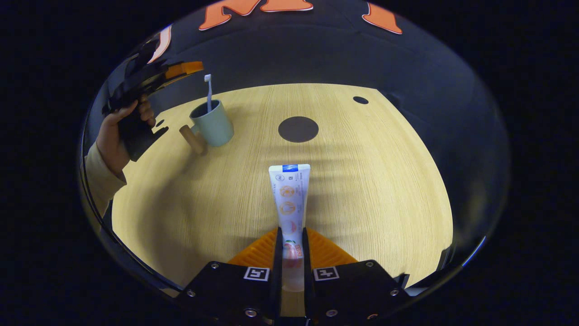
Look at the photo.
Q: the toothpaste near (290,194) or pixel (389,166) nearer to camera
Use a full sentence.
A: For the toothpaste near (290,194) versus pixel (389,166), closer to the camera is the toothpaste near (290,194).
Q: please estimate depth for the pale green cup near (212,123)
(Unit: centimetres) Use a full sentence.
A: In camera coordinates, the pale green cup near (212,123) has a depth of 26.5cm.
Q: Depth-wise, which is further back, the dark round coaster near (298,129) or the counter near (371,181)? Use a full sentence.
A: Seen from the camera, of the dark round coaster near (298,129) and the counter near (371,181) the further one is the dark round coaster.
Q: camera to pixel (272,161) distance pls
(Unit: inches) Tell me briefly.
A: The estimated depth of pixel (272,161) from the camera is 11.1in.
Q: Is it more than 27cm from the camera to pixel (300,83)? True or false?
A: true
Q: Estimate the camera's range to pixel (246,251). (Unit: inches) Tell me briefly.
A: The camera sees pixel (246,251) at a depth of 3.6in.
